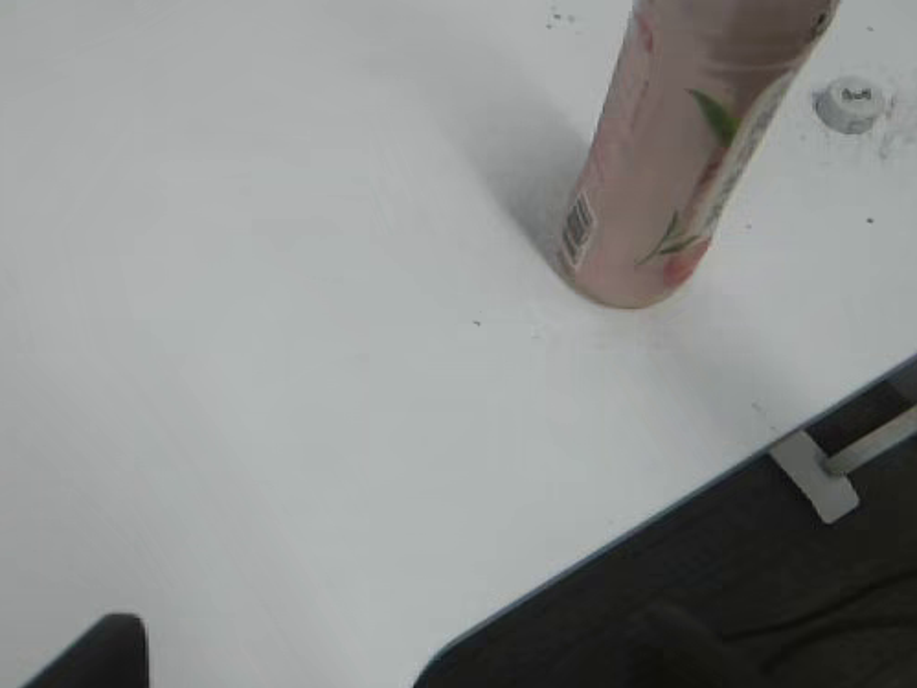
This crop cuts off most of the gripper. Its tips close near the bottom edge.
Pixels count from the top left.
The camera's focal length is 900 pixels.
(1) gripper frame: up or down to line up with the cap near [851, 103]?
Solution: Move up.
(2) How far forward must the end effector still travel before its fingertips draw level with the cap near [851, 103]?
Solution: Looks like 36.2 centimetres.
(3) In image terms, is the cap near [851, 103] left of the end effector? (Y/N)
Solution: N.
